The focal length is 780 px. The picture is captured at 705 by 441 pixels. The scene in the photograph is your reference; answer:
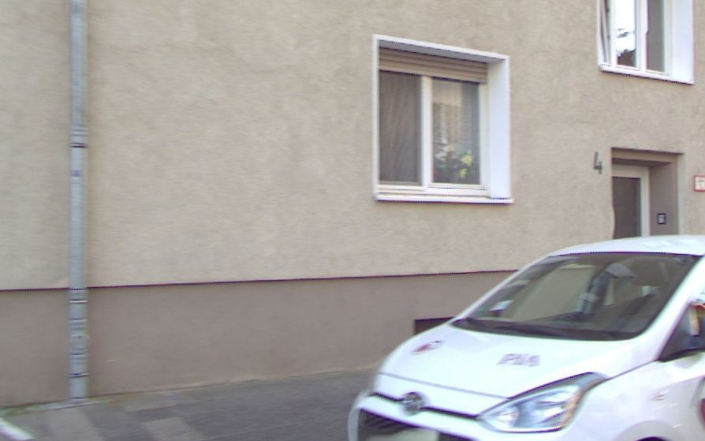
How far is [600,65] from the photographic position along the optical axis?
942 centimetres

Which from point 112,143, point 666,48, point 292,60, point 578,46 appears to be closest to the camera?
point 112,143

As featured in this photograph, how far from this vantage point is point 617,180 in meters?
10.4

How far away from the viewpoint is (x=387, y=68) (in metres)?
8.31

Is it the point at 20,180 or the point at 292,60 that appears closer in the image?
the point at 20,180

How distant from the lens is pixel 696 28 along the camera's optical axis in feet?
34.2

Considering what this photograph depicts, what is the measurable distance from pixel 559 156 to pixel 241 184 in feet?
13.1

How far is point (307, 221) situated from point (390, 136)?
165 cm

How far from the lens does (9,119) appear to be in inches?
232

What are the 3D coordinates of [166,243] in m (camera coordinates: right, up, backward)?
(-1.58, -0.18, -6.55)

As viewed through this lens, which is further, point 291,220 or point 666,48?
point 666,48

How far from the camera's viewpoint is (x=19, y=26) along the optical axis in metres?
5.91

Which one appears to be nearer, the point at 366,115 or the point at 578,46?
the point at 366,115

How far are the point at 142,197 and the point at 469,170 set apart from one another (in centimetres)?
408

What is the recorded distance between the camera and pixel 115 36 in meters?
6.32

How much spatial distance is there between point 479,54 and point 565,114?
4.11 ft

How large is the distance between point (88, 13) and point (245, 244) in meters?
2.28

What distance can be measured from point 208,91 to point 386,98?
89.7 inches

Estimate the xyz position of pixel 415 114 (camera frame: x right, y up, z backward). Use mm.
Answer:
(674, 1093, -8380)

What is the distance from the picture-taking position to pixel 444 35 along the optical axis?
8107 mm

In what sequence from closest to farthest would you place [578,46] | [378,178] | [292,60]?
[292,60]
[378,178]
[578,46]

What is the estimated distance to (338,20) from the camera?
7485 millimetres

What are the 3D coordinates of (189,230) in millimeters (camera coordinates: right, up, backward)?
(-1410, -86, -6653)
